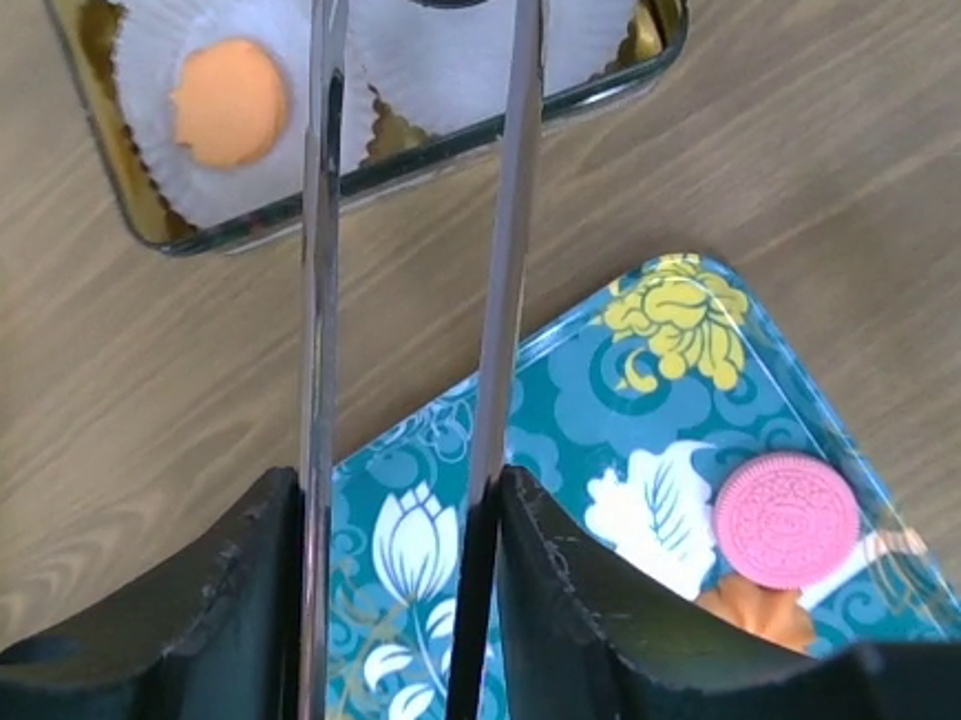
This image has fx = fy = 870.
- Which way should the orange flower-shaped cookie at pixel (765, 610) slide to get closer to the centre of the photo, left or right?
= left
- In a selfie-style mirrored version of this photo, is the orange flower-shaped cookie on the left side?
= yes
